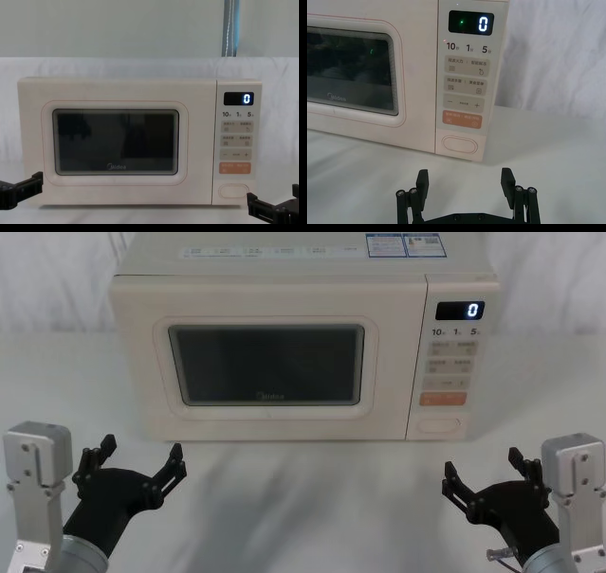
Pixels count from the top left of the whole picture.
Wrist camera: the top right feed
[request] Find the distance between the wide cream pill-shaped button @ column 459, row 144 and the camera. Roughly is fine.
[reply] approximately 0.29 metres
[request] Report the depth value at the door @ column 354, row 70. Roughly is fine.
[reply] approximately 0.28 metres
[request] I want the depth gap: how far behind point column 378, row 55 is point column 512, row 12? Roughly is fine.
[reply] approximately 0.25 metres
